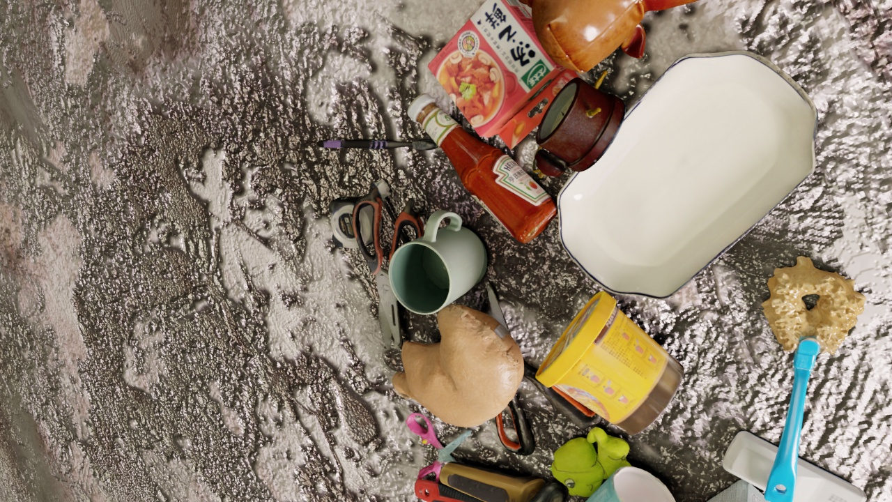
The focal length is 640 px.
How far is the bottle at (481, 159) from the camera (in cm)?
71.9
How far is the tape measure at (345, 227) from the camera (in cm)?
83.9
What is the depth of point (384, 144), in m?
0.799
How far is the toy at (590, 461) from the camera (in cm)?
76.3
